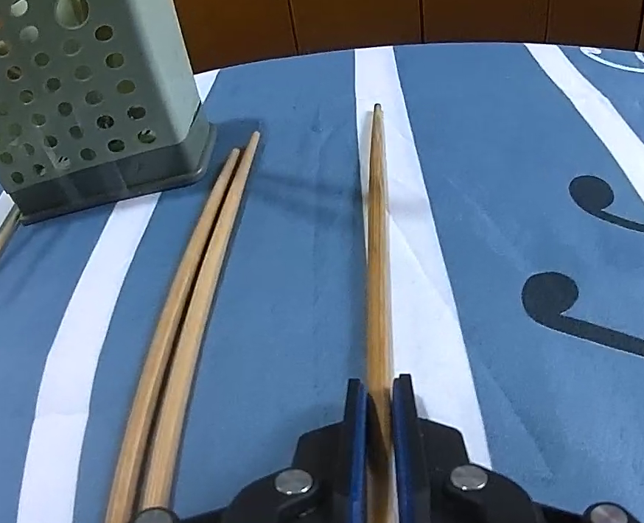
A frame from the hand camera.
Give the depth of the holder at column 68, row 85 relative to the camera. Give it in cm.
17.5 cm

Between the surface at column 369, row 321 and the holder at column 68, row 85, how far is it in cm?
17.1 cm

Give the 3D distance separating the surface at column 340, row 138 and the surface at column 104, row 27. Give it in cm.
12.9 cm

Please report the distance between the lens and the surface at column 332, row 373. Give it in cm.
13.6 cm

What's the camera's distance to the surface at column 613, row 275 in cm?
14.2 cm

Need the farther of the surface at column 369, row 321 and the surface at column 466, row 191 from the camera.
The surface at column 466, row 191

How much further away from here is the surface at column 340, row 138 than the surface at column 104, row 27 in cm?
6.9 cm

